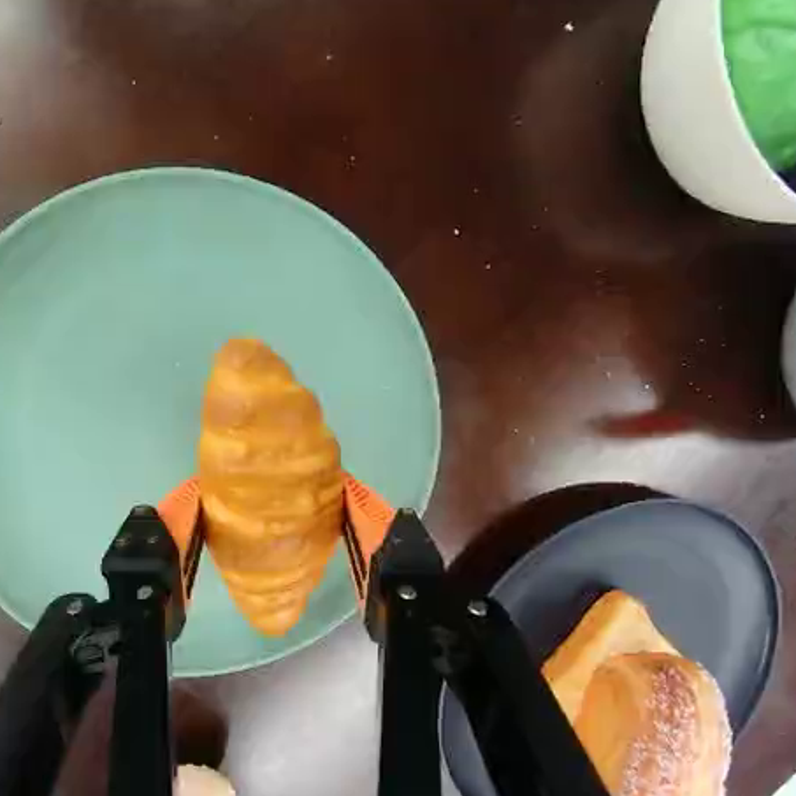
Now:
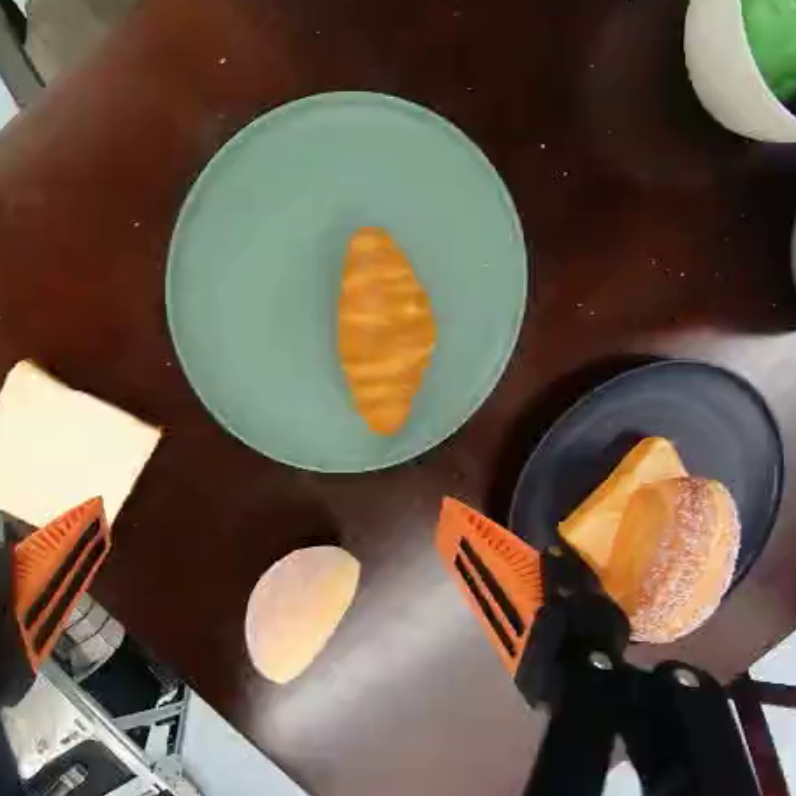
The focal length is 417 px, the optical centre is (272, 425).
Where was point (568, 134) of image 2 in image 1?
[489, 213]
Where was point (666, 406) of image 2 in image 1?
[635, 554]
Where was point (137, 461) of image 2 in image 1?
out of view
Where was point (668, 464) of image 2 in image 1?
[640, 633]
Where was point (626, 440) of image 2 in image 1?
[586, 596]
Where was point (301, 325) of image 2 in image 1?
[135, 477]
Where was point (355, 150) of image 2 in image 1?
[191, 243]
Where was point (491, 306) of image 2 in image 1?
[395, 446]
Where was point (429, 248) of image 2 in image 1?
[306, 371]
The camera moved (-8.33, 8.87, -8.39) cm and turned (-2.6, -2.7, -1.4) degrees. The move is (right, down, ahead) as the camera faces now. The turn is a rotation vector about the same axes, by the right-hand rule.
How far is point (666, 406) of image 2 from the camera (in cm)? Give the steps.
Match in image 1: (635, 554)
Lens distortion: small
With the camera's turn undone = (635, 554) rotated by (2.6, 2.7, 1.4) degrees = (662, 548)
Shift in y = 548 − 406 = 142 px
Pixels from centre = 548 − 425 = 123 px
Depth = (focal length × move down − pixels from centre × move ahead) ÷ shift = (417 × 8.87 − 123 × (-8.39)) ÷ 142 = (3698.79 − (-1031.97)) ÷ 142 = 4730.76 ÷ 142 = 33.3 cm
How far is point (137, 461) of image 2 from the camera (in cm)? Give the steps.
Match in image 1: out of view, so can't triangulate
Depth by eye ≈ 30.8 cm
